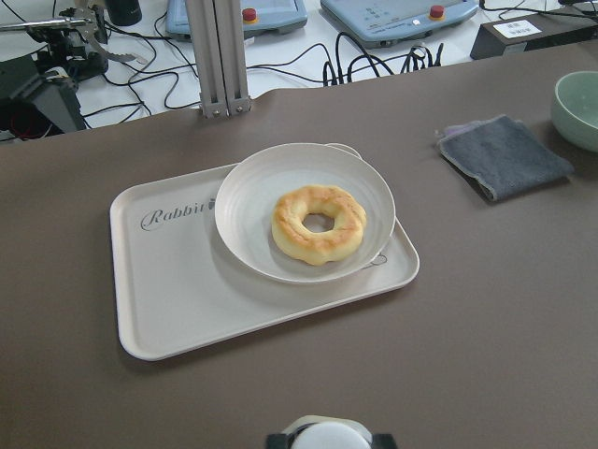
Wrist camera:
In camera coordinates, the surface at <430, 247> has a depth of 461 mm.
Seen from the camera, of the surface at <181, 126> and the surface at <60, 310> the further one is the surface at <181, 126>.
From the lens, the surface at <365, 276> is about 436 mm away.
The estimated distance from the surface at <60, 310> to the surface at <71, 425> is 109 mm.
